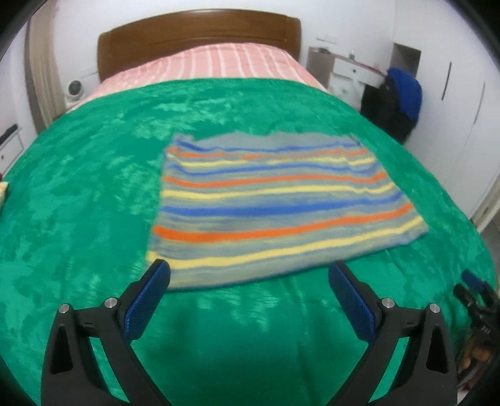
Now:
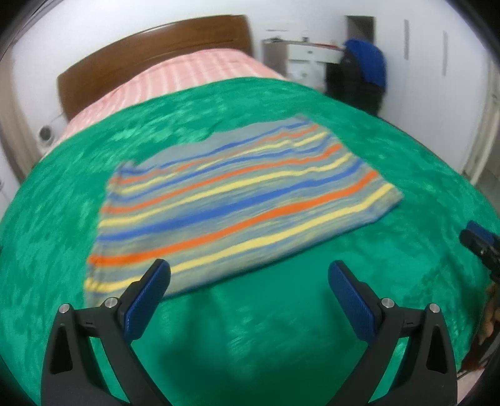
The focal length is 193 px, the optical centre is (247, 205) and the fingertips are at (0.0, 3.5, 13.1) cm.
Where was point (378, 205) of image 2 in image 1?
[411, 232]
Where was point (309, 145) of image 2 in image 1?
[360, 166]
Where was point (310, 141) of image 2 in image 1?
[362, 163]
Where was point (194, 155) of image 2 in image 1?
[260, 148]
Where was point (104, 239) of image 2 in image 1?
[172, 211]
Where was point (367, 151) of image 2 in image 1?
[403, 184]
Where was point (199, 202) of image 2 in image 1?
[278, 196]
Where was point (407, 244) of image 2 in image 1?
[427, 268]
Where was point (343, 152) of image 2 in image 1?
[388, 181]
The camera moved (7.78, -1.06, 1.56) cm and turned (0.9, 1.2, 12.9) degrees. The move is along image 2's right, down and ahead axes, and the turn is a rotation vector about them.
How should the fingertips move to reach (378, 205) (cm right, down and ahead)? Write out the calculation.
Match in image 1: (411, 232)
Lens distortion: too large to triangulate
Depth by eye: about 18.4 cm
Right of the camera: about 15.0 cm
Down from the camera: about 0.0 cm
Offset = (right, down, depth) - fingertips = (15.0, 0.0, 18.4) - (0.0, 3.5, 13.1) = (15.0, -3.5, 5.3) cm
Between the fingers? no
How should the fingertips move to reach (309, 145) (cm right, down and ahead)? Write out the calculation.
Match in image 1: (360, 166)
Lens distortion: too large to triangulate
Depth by eye: about 27.4 cm
Right of the camera: about 9.5 cm
Down from the camera: about -9.2 cm
Offset = (right, down, depth) - fingertips = (9.5, -9.2, 27.4) - (0.0, 3.5, 13.1) = (9.5, -12.7, 14.3) cm
Between the fingers? no
